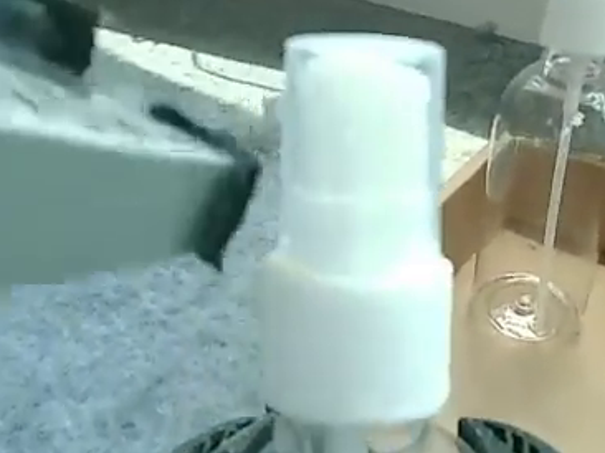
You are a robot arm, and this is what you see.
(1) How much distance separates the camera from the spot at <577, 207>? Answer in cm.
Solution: 21.4cm.
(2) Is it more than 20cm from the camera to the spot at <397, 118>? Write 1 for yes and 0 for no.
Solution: 0
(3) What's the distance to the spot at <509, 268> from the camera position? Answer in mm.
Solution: 241mm.
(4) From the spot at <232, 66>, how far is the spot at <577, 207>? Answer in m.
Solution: 0.263m.
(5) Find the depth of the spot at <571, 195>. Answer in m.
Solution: 0.213m.
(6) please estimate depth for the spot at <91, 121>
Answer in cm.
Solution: 10.6cm.
